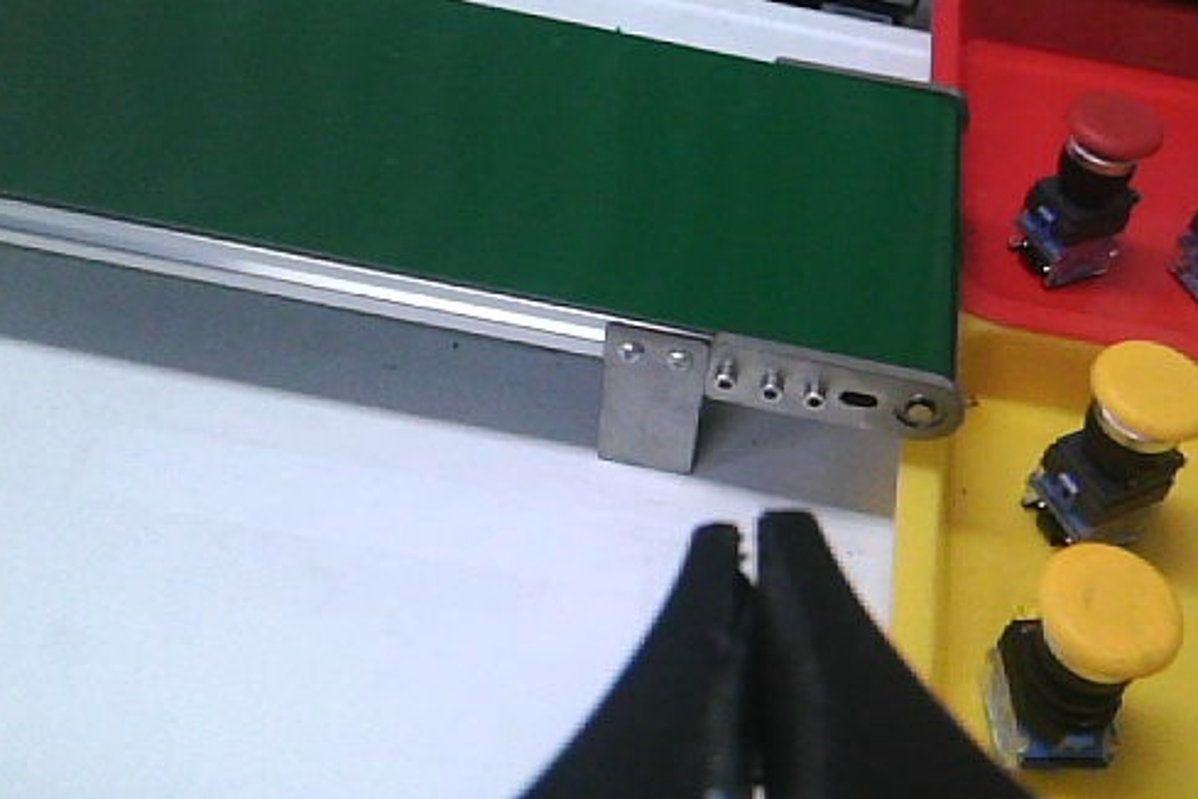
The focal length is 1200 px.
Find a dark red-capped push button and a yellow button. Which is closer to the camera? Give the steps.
Dark red-capped push button: at (1120, 128), depth ≈ 45.8 cm
Yellow button: at (1108, 611), depth ≈ 31.2 cm
Comparison: 31.2 < 45.8
Answer: yellow button
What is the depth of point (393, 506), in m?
0.396
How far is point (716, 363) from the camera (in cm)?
37.4
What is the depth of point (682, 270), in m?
0.389
